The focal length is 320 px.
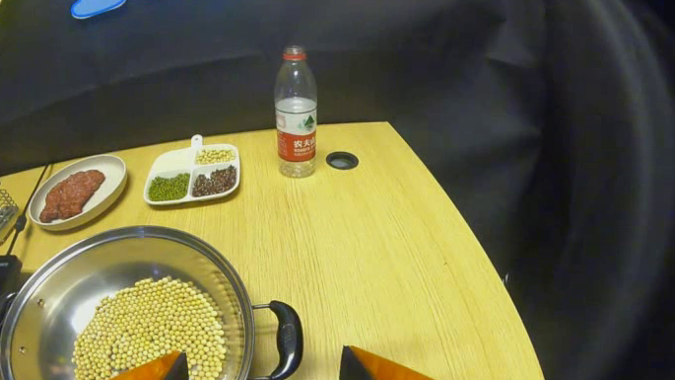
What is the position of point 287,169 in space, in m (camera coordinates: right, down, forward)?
(-0.075, -0.036, 0.480)

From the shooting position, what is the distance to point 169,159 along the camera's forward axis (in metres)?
0.499

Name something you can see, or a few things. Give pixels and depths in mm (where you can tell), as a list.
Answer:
- shallow steel pot (58,307): 221 mm
- water bottle (296,113)

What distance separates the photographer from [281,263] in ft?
1.140

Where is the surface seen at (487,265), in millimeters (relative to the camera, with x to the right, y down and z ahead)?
(197, 98, 364)

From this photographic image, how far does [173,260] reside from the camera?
291 mm

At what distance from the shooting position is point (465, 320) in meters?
0.297

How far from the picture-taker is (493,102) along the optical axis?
2.022 feet

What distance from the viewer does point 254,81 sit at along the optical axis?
53.6 centimetres

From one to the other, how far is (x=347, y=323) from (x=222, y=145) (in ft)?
1.353

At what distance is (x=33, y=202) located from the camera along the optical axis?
366mm

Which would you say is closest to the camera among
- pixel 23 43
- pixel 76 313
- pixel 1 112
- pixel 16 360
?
pixel 16 360

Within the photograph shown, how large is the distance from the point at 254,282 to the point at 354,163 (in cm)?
28.8

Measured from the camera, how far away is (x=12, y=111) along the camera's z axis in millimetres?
379

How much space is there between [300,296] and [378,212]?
0.578 ft

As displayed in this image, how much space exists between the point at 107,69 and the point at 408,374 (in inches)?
24.98

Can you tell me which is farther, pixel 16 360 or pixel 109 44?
pixel 109 44

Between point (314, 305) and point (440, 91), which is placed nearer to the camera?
point (314, 305)
